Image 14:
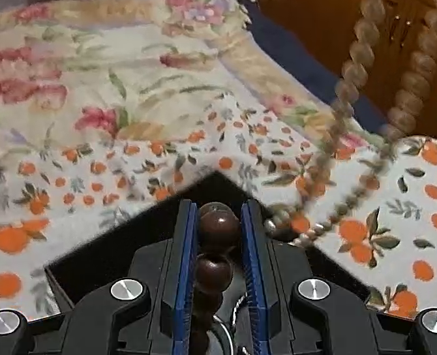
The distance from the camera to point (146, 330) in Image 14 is 8 cm.
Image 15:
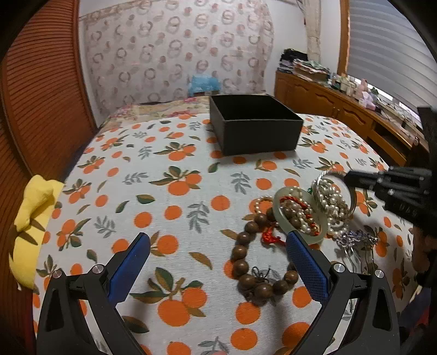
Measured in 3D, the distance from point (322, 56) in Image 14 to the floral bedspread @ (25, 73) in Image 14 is 131 cm.
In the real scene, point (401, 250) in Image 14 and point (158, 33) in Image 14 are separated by 101 cm, point to point.
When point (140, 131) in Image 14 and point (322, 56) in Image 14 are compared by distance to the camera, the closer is point (140, 131) in Image 14.
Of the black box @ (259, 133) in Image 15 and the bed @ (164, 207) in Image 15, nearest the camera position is the bed.
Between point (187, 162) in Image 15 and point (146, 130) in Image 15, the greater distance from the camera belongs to point (146, 130) in Image 15.
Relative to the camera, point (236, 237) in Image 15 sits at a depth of 16 cm.
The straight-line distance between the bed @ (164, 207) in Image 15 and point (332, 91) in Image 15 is 169 cm.
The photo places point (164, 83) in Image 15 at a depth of 167 cm.
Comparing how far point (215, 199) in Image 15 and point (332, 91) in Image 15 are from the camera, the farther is point (332, 91) in Image 15.
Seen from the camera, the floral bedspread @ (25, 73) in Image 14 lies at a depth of 88 cm.
